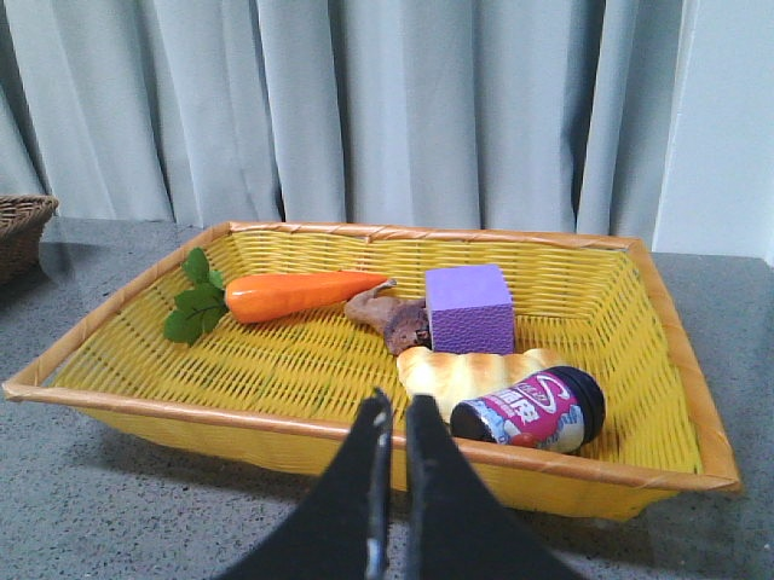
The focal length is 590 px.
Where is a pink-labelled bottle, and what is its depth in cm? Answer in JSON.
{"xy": [532, 410], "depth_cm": 32.8}
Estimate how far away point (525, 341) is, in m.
0.476
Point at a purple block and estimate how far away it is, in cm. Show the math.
Pixel: (467, 307)
Edges: (427, 308), (513, 308)
Apparent size = 513 − 427 = 86 px
Physical size ≈ 6.1 cm
Distance = focal length × physical size ÷ apparent size = 590 × 6.1 ÷ 86 = 41.8 cm
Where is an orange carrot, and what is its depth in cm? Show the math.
Pixel: (301, 293)
Edges: (227, 302), (386, 282)
Apparent size = √((386 − 227)² + (302 − 282)²) = 160 px
Physical size ≈ 13.7 cm
Distance = focal length × physical size ÷ apparent size = 590 × 13.7 ÷ 160 = 50.5 cm
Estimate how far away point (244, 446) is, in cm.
33.1
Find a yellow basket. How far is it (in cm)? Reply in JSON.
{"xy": [304, 424], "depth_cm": 29.3}
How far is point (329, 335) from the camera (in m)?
0.499
